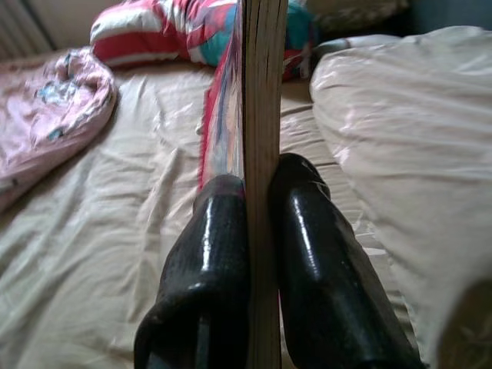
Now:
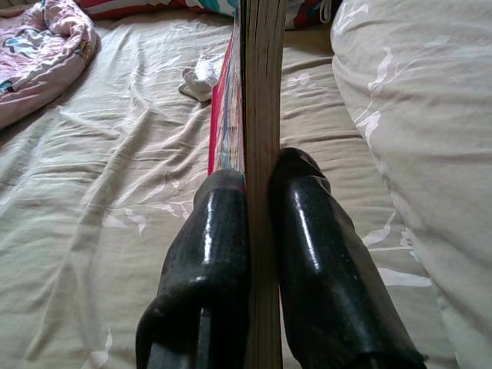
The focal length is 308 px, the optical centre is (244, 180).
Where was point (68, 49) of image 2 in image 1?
[100, 100]
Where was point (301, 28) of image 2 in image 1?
[288, 81]
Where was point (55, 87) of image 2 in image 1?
[93, 132]
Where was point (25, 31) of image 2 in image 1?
[52, 83]
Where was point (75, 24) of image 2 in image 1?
[102, 79]
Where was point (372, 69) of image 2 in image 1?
[342, 118]
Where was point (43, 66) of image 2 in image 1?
[84, 116]
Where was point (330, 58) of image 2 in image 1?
[311, 105]
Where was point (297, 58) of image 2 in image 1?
[287, 105]
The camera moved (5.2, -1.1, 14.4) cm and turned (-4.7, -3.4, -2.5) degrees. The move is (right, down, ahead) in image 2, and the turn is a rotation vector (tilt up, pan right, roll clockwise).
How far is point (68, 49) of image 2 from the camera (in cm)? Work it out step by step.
Match in image 1: (100, 100)
Lens distortion: small
Without the rotation = (100, 100) rotated by (4.7, 3.4, 2.5) degrees = (122, 69)
Disparity in x = 122 - 68 = 54 px
Pixels from centre = 122 - 244 = -122 px
Depth = (focal length * move right - pixels from centre * move ahead) / disparity = (308 * 5.2 - (-122) * 14.4) / 54 = (1601.6 - (-1756.8)) / 54 = 3358.4 / 54 = 62.2 cm
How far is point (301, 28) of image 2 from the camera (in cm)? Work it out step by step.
Match in image 1: (288, 81)
Lens distortion: small
Without the rotation = (288, 81) rotated by (4.7, 3.4, 2.5) degrees = (314, 54)
Disparity in y = 54 - 28 = 26 px
Pixels from centre = 54 - 180 = -126 px
Depth = (focal length * move down - pixels from centre * move ahead) / disparity = (308 * (-1.1) - (-126) * 14.4) / 26 = (-338.8 - (-1814.4)) / 26 = 1475.6 / 26 = 56.8 cm
